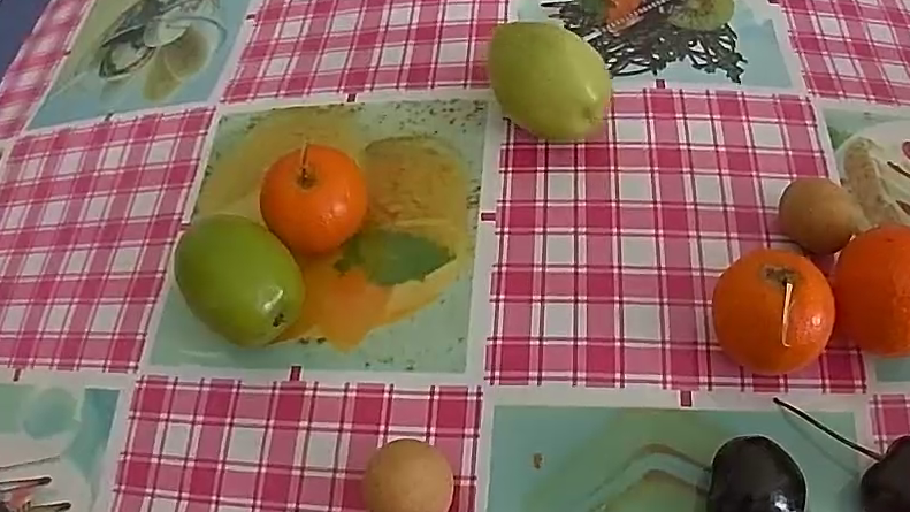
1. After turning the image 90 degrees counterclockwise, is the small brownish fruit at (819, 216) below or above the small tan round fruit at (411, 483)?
above
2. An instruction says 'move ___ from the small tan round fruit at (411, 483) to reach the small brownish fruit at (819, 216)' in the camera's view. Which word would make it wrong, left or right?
left
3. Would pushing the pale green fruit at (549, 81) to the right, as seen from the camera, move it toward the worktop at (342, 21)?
no
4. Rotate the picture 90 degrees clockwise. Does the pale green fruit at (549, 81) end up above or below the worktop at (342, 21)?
below
